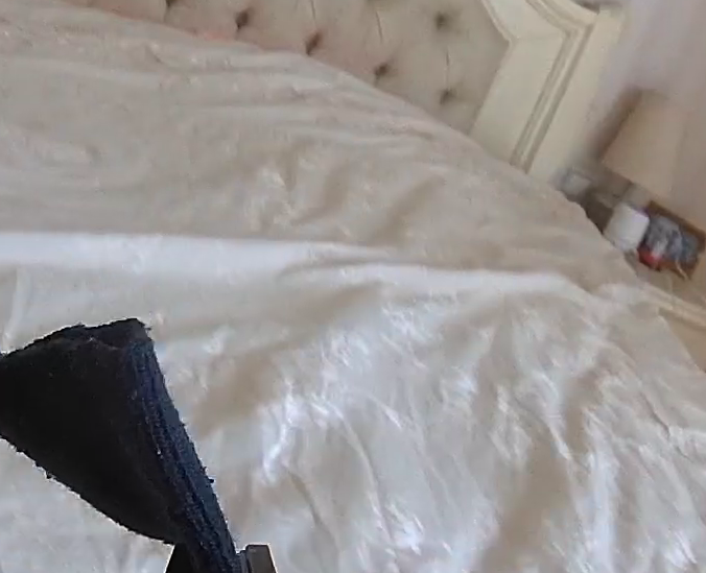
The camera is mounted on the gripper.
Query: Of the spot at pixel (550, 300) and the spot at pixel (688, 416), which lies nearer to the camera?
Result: spot at pixel (688, 416)
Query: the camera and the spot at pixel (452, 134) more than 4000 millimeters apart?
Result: No.
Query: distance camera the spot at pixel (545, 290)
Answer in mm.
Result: 1080
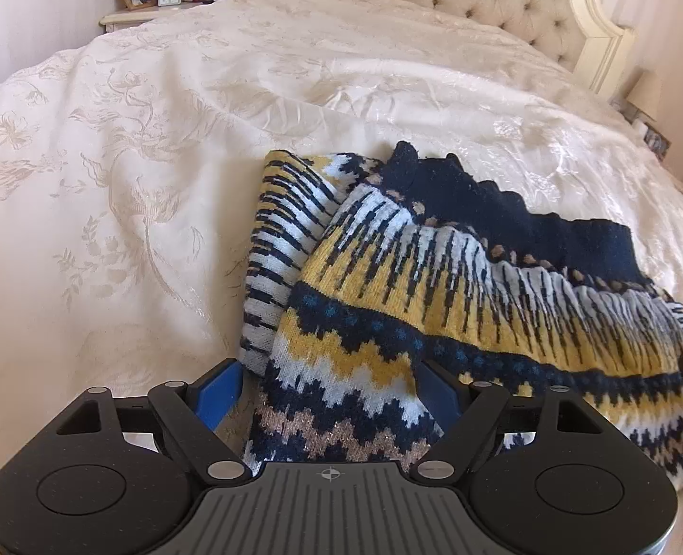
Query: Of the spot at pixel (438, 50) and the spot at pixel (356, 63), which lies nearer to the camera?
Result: spot at pixel (356, 63)
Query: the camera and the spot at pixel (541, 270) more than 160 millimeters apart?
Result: Yes.
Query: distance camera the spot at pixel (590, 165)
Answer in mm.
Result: 499
